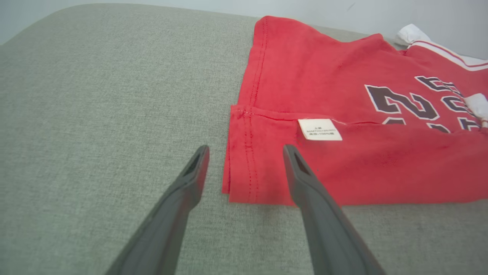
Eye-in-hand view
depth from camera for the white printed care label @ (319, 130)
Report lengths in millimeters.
Approximately 152 mm.
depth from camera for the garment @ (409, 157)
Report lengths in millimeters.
Approximately 151 mm.
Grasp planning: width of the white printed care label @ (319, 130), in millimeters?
I'd put it at 30 mm.
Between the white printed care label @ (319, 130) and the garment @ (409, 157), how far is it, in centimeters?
It's about 8.2 cm.
